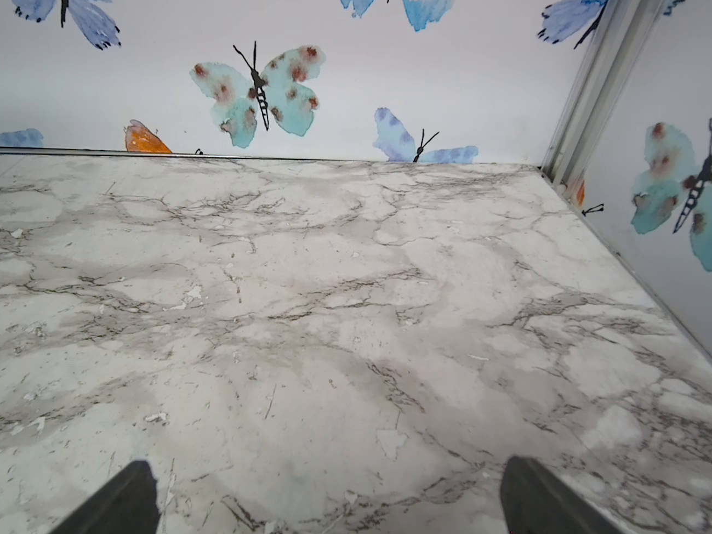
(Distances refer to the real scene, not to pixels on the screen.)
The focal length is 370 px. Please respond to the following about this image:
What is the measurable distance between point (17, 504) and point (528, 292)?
330 millimetres

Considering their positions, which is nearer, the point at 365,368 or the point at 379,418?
the point at 379,418

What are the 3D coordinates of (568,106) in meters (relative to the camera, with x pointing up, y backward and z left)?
(0.167, -0.440, -0.235)

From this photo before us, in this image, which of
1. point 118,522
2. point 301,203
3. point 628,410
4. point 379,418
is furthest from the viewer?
point 301,203

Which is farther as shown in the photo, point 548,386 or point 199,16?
point 199,16

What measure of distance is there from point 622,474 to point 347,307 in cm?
17.1

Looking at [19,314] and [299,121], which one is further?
[299,121]

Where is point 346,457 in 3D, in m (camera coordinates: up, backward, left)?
(-0.091, -0.187, 0.006)

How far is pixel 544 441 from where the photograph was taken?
0.681ft

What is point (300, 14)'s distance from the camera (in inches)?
14.78

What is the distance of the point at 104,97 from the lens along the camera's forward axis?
1.349 feet

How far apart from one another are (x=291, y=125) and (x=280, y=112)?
19 mm

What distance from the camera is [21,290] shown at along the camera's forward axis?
0.242 metres

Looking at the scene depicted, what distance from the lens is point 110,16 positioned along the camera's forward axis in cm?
36.3

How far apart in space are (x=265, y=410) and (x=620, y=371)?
22.3 centimetres

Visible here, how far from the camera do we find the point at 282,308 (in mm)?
257

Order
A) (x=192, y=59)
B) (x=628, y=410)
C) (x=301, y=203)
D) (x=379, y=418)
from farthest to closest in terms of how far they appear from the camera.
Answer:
(x=192, y=59) → (x=301, y=203) → (x=628, y=410) → (x=379, y=418)

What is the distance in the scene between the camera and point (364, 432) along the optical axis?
19.8cm

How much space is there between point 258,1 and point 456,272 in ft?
1.037

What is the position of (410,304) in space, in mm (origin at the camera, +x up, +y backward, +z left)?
(-25, -274, -38)

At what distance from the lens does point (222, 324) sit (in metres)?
0.241

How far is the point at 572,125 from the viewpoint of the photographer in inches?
17.46

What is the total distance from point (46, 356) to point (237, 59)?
12.94 inches
